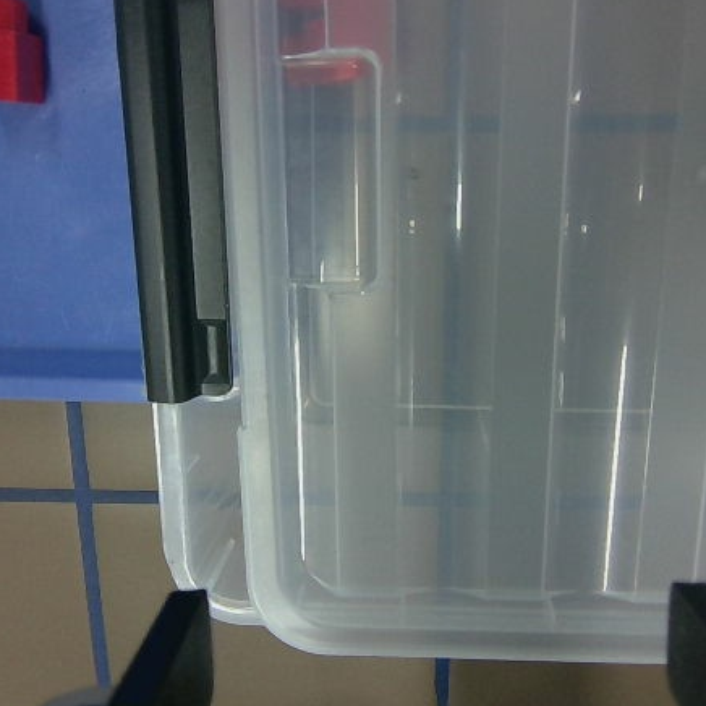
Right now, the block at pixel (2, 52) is 38 cm from the gripper tips.
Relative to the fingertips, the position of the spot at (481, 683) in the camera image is lower.
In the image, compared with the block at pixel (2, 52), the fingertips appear lower.
